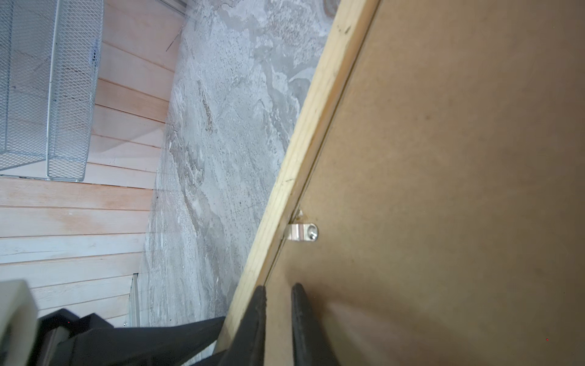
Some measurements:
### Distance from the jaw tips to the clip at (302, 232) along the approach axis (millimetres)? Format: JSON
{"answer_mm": 13}

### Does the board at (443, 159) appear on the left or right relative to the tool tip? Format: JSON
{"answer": "right"}

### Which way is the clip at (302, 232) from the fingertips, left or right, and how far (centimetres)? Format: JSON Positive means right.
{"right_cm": 1.2}

